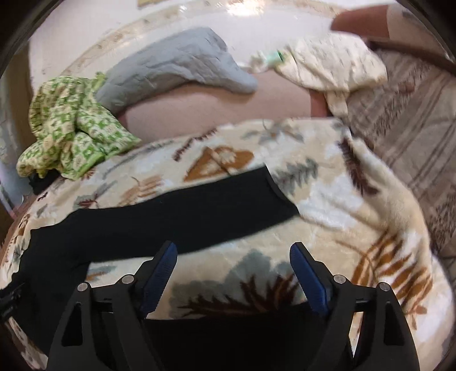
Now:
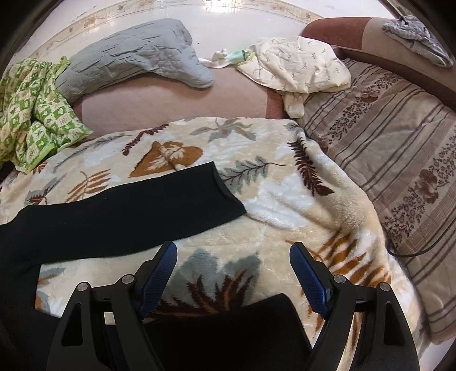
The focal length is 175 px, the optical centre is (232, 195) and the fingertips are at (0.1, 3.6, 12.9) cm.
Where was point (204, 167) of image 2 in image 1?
[257, 170]
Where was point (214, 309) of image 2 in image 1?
[263, 308]
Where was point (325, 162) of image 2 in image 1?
[372, 161]
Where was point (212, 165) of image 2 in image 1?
[264, 169]
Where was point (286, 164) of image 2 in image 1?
[335, 165]
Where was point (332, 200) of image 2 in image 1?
[380, 200]
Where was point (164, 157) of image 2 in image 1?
[216, 162]
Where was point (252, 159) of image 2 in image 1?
[302, 161]
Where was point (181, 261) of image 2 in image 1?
[234, 261]
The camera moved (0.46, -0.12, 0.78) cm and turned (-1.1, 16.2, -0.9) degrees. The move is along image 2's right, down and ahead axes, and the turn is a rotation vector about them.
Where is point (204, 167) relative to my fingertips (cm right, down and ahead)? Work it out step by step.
Same point in image 1: (257, 170)
Lens distortion: small
Without the rotation = (257, 170) rotated by (1.1, -16.2, 0.9) degrees = (208, 167)
Shift in x = 208 - 204 = 4 px, too small to triangulate
Estimated depth ≈ 27.4 cm
Right of the camera ≈ -4.4 cm
Down from the camera ≈ -4.6 cm
Offset = (right, down, depth) - fingertips = (-4.4, -4.6, 27.4) - (0.1, 3.6, 12.9) = (-4.5, -8.2, 14.5) cm
Between the fingers? no
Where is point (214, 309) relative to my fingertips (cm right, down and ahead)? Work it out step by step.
Same point in image 1: (263, 308)
Lens distortion: too large to triangulate
Estimated depth ≈ 13.4 cm
Right of the camera ≈ -1.6 cm
Down from the camera ≈ 10.3 cm
Offset = (right, down, depth) - fingertips = (-1.6, 10.3, 13.4) - (0.1, 3.6, 12.9) = (-1.7, 6.7, 0.5) cm
Between the fingers? no
